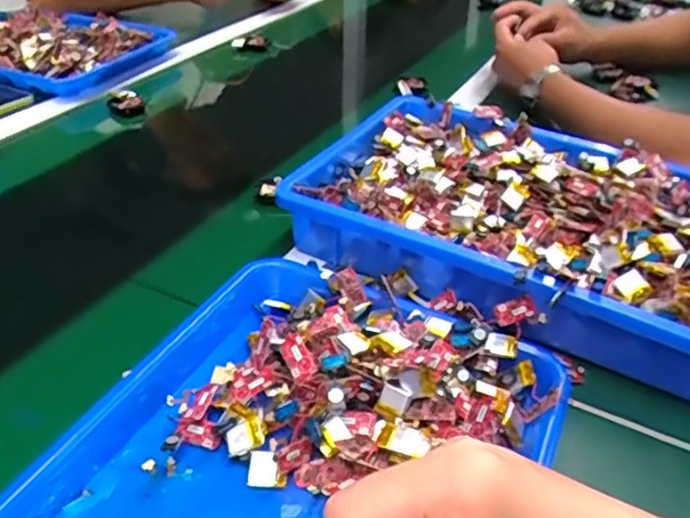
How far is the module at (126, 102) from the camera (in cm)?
78.3
